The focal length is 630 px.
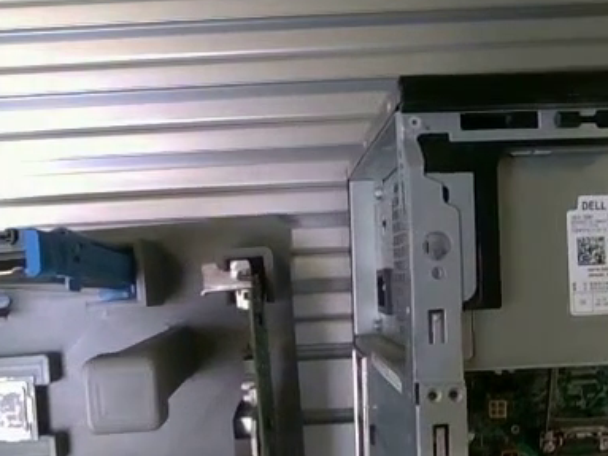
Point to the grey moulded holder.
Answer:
(178, 378)

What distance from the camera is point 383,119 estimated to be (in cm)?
24.8

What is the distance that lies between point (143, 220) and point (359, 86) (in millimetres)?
152

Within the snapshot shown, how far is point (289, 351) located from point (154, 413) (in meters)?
0.150

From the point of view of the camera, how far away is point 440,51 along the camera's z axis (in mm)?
389

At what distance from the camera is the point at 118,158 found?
38.0 cm

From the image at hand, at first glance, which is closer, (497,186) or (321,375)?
(497,186)

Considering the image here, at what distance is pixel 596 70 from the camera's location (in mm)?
390

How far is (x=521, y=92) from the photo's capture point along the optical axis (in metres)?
0.218

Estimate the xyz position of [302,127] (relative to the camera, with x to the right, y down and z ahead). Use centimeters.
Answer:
(-0.1, -5.9, 38.4)

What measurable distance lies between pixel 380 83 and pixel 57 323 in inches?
9.41

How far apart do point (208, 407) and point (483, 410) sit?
0.161 m

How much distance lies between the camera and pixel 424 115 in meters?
0.217

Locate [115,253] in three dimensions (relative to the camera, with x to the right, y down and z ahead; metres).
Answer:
(-0.094, 0.013, 0.308)

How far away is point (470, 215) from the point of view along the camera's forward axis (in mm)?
211

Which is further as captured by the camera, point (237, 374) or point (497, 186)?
point (237, 374)

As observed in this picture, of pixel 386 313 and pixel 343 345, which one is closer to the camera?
pixel 386 313

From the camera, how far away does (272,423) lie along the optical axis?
0.328 metres
